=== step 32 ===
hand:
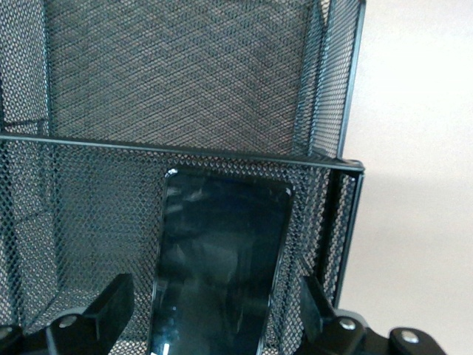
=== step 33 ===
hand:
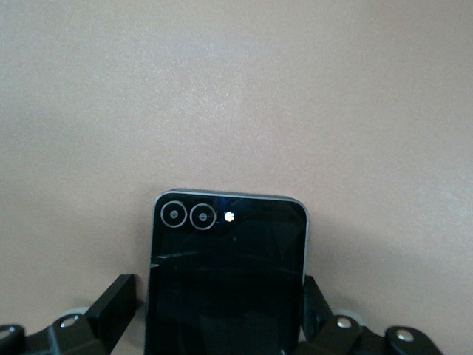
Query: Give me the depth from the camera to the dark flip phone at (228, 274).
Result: Approximately 137 millimeters.
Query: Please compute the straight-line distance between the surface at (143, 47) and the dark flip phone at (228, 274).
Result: They're about 122 millimeters apart.
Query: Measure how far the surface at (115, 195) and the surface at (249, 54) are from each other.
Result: Roughly 101 millimeters in a straight line.
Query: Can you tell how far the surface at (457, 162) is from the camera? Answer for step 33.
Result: It's roughly 147 millimeters from the lens.
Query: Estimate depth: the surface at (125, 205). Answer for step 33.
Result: 147 millimeters.
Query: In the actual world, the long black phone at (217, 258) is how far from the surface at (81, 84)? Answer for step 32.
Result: Best guess: 218 millimeters.
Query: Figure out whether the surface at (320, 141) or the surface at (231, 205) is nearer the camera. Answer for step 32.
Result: The surface at (231, 205), I think.
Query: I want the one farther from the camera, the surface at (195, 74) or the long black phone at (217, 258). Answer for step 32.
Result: The surface at (195, 74) is more distant.
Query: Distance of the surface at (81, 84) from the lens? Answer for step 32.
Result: The camera is 269 millimeters from the surface at (81, 84).
